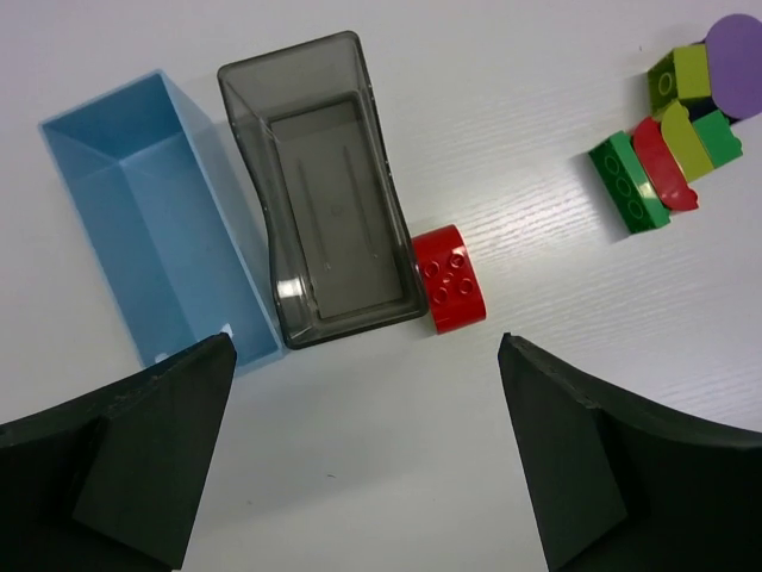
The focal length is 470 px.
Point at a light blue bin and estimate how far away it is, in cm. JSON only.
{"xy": [147, 172], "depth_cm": 31.3}
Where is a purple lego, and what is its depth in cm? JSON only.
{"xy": [734, 41], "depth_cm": 27.8}
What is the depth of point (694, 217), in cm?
30.7
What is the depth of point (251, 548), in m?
0.313
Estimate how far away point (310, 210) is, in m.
0.313
